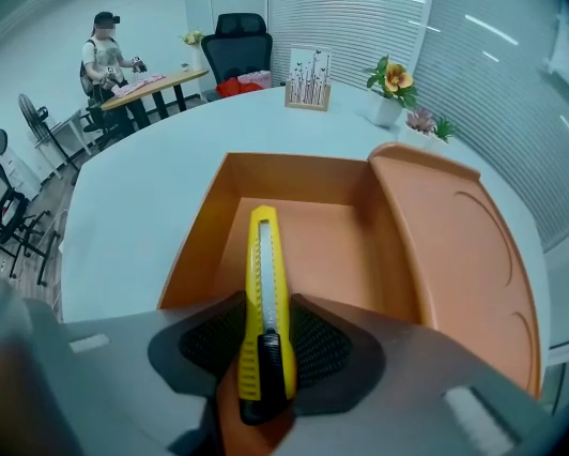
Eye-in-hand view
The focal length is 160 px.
The distance between the lens and the utility knife at pixel (262,269) is 110 mm.
Of the spot at pixel (366,100) and the box at pixel (195,241), the more distant from the viewpoint is the spot at pixel (366,100).
The camera sees the spot at pixel (233,230) at a depth of 144 mm.
The distance between the lens and the spot at pixel (379,302) is 118 mm.
The spot at pixel (126,210) sits 149 mm from the camera.
Comparing the spot at pixel (336,77) with the spot at pixel (203,72), the nearer to the camera is the spot at pixel (336,77).
The z-distance from the camera to the spot at pixel (377,139) is 264 mm.
